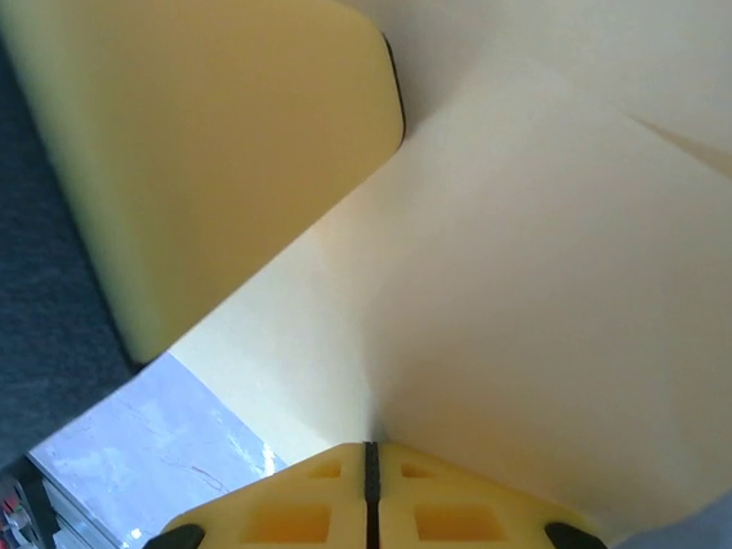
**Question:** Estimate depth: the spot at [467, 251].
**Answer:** Approx. 0.067 m.

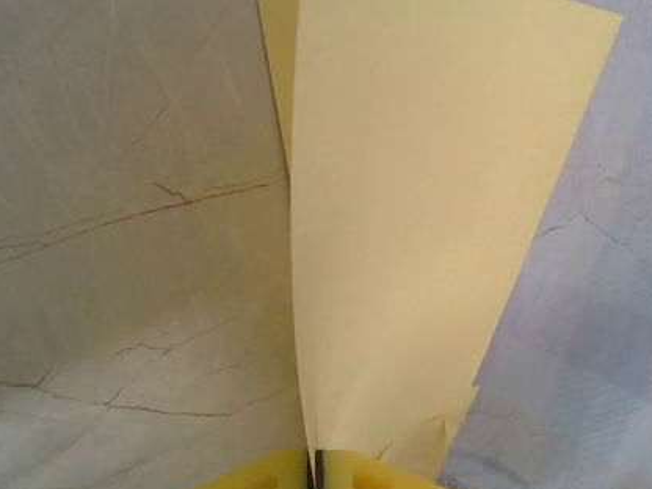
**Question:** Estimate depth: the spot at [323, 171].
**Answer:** Approx. 0.130 m.

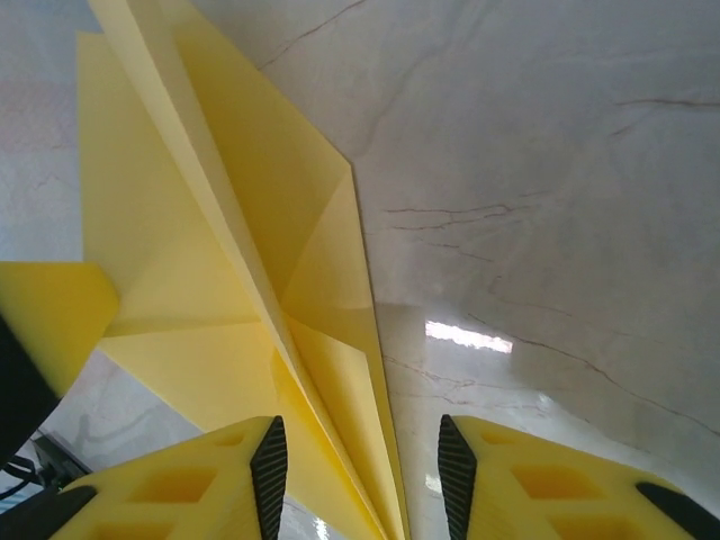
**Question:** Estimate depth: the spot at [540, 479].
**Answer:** Approx. 0.070 m.

